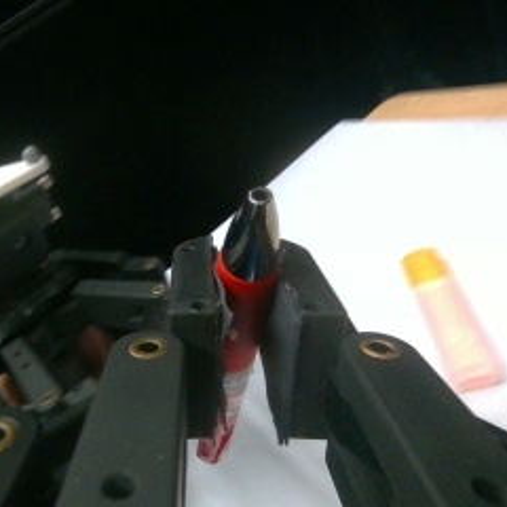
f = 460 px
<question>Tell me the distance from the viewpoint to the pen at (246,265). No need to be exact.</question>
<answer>9 centimetres</answer>
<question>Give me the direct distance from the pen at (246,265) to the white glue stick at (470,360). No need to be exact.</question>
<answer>23 centimetres</answer>
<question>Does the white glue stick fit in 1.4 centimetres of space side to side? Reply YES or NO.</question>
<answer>NO</answer>
